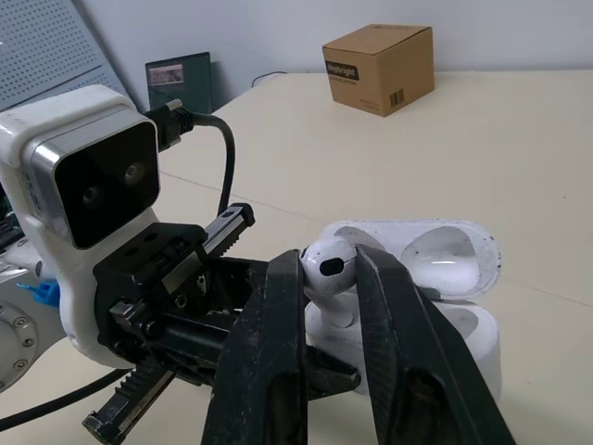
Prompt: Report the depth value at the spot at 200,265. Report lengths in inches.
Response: 6.0 in

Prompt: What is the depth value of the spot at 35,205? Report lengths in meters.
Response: 0.115 m

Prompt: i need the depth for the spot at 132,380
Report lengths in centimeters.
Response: 13.7 cm

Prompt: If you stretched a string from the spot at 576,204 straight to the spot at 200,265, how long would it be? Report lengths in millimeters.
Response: 324 mm

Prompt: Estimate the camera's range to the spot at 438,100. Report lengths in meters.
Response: 0.525 m

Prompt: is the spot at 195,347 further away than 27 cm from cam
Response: no

